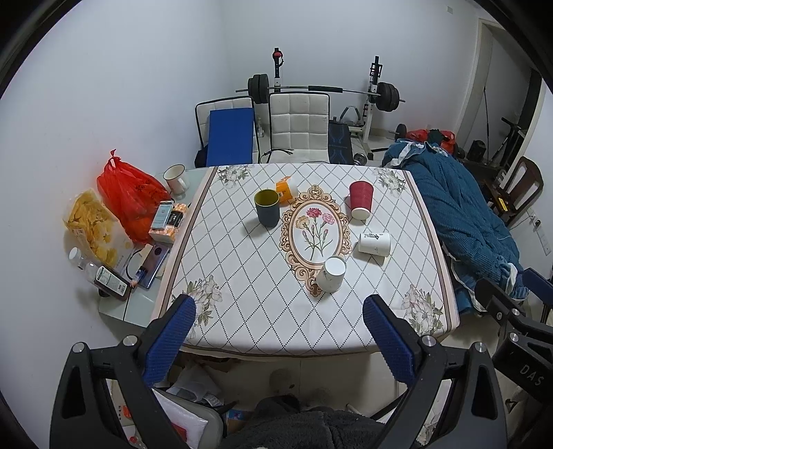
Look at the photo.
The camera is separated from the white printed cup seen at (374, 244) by 55cm.
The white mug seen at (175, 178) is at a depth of 72cm.
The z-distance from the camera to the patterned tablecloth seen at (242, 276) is 58cm.
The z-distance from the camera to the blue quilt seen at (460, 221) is 101cm.
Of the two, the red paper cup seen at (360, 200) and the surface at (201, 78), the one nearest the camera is the red paper cup seen at (360, 200).
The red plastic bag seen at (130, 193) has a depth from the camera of 58cm.
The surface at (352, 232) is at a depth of 64cm.
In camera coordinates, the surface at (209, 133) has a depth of 122cm.
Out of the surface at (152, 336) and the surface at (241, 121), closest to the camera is the surface at (152, 336).
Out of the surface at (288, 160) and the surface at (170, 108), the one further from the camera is the surface at (288, 160).
